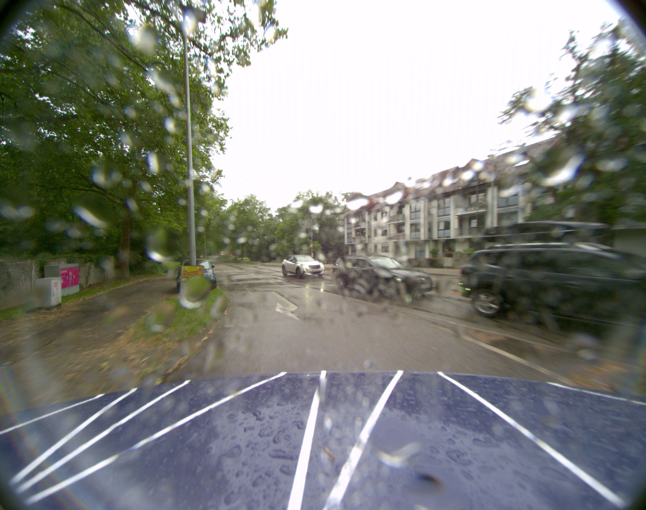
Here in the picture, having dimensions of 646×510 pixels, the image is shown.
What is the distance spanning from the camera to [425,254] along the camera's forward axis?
30.9 metres

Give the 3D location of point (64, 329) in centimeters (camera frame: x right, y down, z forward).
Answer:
(-638, 177, 557)

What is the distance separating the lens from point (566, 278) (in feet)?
13.6

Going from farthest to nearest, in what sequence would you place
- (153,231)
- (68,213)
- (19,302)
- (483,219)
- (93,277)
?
(483,219) → (153,231) → (68,213) → (93,277) → (19,302)

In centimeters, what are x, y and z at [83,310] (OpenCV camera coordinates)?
(-820, 181, 774)

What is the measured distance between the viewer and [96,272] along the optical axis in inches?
660

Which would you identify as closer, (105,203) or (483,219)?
(105,203)

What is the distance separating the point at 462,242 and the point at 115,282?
34454mm

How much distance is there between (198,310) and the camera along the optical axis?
656cm

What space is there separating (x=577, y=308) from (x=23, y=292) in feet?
59.5

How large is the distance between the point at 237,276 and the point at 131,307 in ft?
35.7

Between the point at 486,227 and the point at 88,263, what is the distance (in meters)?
35.5

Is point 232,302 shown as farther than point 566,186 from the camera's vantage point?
No

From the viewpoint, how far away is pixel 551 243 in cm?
455

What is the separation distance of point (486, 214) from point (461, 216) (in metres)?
2.42

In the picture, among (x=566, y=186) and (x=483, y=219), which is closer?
(x=566, y=186)

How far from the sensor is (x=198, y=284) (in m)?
6.45

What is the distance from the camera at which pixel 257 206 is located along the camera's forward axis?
6464cm

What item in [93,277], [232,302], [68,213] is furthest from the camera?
[68,213]

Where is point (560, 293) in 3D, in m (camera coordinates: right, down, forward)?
(4.29, 0.64, 4.11)

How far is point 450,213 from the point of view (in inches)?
1087

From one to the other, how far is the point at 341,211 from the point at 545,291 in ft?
179

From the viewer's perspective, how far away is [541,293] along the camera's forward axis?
170 inches
